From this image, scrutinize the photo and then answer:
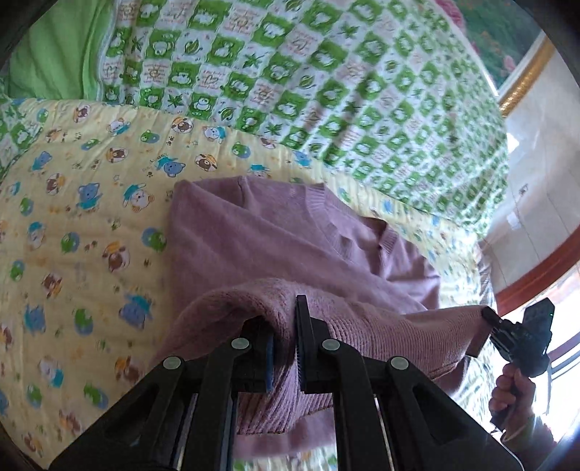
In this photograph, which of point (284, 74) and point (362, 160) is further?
point (362, 160)

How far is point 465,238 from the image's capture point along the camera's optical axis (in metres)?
0.585

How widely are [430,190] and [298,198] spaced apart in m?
0.378

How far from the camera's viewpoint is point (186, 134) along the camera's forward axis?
278 mm

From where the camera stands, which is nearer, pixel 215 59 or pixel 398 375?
pixel 398 375

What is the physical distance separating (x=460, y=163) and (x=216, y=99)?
53.5cm

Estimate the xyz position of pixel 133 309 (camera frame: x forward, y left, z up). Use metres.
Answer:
(0.186, 0.157, -0.068)

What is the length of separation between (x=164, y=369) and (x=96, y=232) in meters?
0.221

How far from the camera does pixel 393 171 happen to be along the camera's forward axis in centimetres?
41.9

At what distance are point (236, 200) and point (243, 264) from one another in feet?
0.261

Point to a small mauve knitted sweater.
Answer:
[290,246]

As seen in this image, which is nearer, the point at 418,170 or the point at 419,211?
the point at 418,170

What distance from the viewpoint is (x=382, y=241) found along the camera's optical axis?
1.239ft

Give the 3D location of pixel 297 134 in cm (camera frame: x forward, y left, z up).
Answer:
(34.7, -2.0, 18.4)

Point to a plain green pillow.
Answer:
[54,54]

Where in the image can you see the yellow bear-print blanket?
(73, 236)

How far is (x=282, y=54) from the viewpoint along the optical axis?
0.739ft

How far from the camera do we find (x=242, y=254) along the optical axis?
22.4 cm

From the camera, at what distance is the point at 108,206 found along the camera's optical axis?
20.0cm

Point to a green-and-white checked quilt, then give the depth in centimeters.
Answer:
(326, 90), 27.4 centimeters

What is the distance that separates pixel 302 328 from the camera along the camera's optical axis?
0.305 ft
